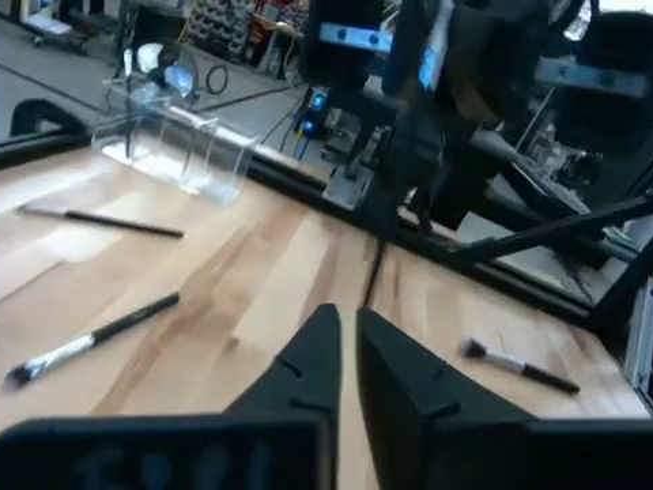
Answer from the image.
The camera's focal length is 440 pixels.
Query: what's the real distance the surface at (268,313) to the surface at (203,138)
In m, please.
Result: 0.229 metres
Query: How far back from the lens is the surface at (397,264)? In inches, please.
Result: 22.6 inches
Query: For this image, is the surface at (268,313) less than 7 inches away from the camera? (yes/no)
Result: no
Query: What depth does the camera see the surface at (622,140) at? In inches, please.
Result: 8.6 inches
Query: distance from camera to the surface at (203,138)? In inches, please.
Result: 19.4 inches
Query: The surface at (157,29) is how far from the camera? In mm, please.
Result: 3561 millimetres
